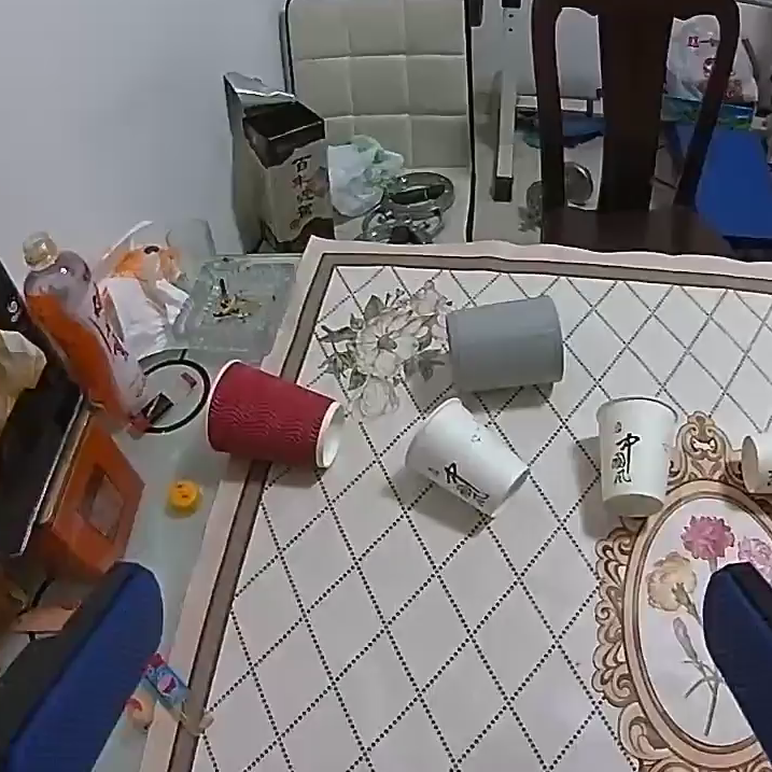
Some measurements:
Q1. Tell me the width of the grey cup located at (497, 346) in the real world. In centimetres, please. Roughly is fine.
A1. Approximately 10 cm.

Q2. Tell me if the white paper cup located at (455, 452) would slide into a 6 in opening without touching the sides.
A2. Yes.

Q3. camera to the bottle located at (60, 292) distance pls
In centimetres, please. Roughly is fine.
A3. That's 52 cm.

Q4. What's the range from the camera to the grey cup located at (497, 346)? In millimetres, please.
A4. Roughly 598 mm from the viewpoint.

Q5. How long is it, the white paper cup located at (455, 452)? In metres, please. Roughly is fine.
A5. It measures roughly 0.09 m.

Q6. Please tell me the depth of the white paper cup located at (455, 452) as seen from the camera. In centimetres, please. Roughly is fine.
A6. Estimated at 54 cm.

